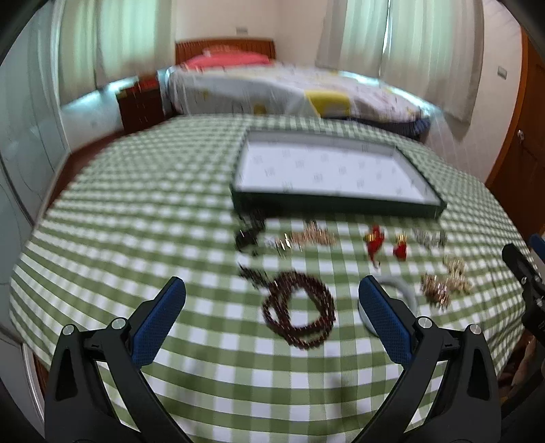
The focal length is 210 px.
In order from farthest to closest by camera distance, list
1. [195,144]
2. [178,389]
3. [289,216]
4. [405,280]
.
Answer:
[195,144] → [289,216] → [405,280] → [178,389]

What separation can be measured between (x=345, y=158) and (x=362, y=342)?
0.337 m

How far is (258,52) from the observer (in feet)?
7.086

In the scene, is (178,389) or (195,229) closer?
(178,389)

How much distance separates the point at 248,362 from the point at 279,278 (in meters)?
0.088

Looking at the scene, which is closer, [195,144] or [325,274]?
[325,274]

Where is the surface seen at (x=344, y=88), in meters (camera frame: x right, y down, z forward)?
(0.343, -0.632, 0.827)

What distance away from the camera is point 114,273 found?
0.183 meters

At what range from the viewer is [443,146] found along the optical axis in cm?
126.0

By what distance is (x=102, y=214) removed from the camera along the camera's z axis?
247 mm

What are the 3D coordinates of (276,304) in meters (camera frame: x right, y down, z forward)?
(0.003, 0.077, 0.181)

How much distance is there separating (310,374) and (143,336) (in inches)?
5.33

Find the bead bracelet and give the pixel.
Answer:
(300, 312)

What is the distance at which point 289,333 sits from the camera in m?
0.160

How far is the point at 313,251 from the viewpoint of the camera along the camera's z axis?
228mm

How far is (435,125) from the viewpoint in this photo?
1236mm

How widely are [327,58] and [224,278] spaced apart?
7.845 ft

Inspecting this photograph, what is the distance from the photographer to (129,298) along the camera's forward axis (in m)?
0.167
